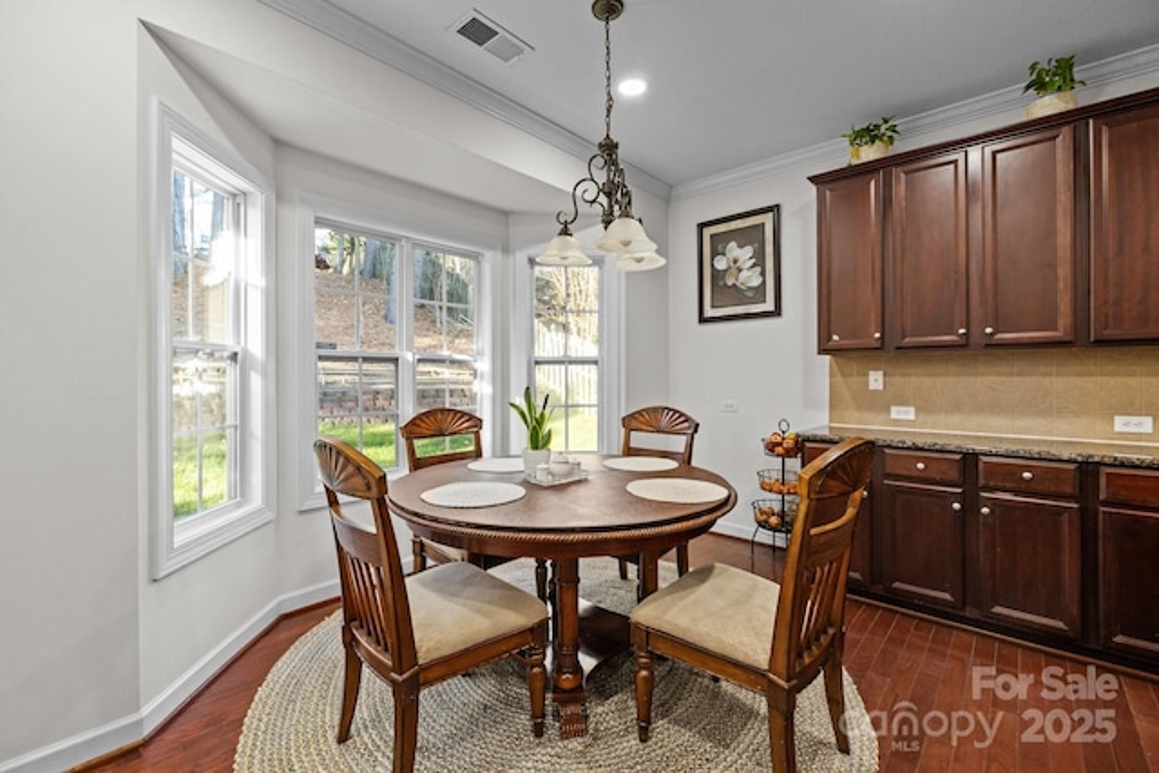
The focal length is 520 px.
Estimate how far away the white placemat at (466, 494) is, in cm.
185.6
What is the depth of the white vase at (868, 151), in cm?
307.9
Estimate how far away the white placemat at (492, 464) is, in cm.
244.8
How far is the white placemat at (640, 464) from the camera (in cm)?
249.4
